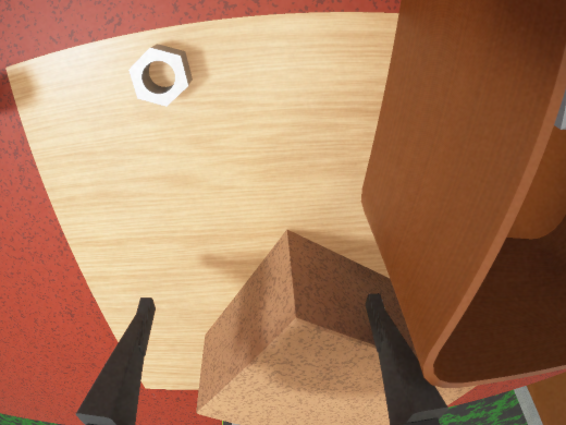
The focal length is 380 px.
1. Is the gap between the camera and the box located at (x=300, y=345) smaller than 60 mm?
no
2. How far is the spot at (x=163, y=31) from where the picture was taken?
120 mm
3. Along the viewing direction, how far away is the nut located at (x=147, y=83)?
124 mm
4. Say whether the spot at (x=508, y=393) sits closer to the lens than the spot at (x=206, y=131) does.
no
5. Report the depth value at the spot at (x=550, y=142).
149 mm
